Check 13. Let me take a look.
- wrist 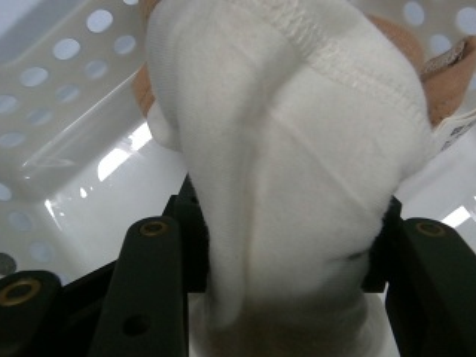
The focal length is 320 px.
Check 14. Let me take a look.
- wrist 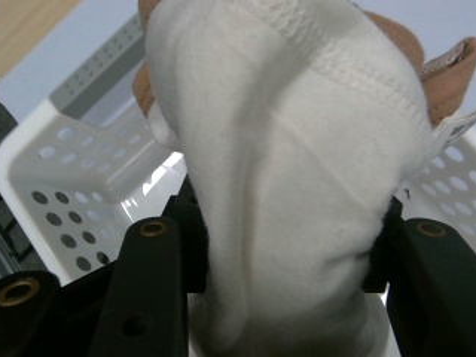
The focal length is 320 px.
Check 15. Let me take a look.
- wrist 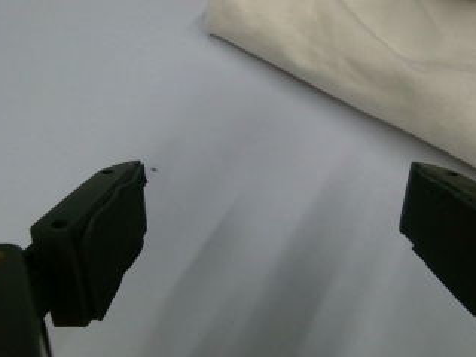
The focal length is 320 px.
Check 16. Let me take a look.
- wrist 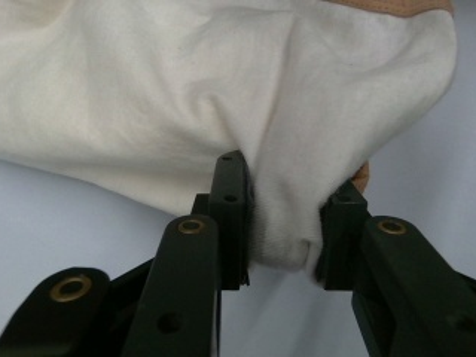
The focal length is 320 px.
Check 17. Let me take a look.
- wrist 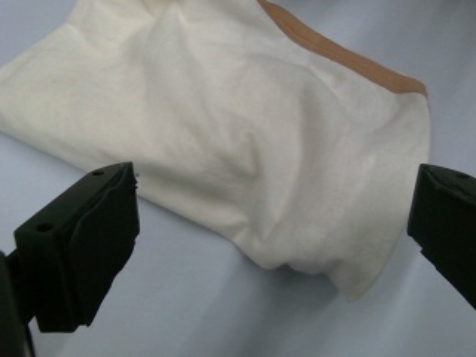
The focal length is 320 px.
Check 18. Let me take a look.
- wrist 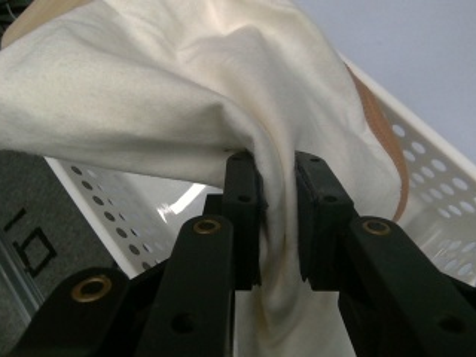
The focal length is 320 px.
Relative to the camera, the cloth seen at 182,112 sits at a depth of 10.5 centimetres.
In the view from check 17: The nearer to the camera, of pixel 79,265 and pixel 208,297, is pixel 79,265.
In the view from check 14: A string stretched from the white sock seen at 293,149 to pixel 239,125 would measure 1.2 centimetres.
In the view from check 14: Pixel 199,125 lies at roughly 6.3 centimetres from the camera.
